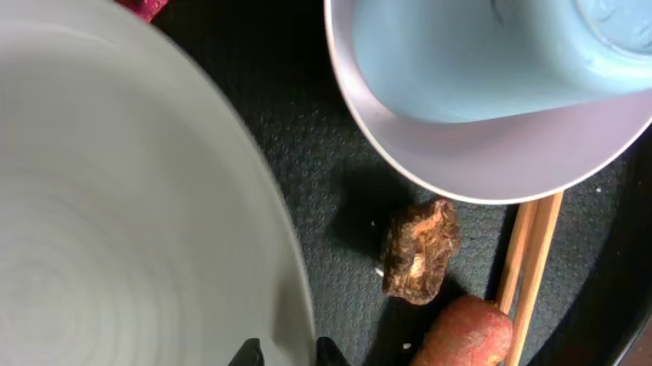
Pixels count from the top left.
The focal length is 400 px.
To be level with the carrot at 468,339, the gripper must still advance 5.6 centimeters.
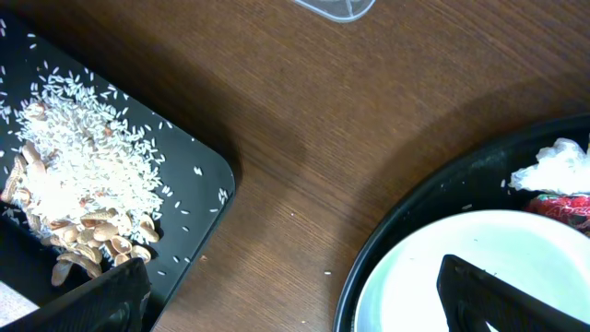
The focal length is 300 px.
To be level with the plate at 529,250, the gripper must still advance 9.7 centimeters.
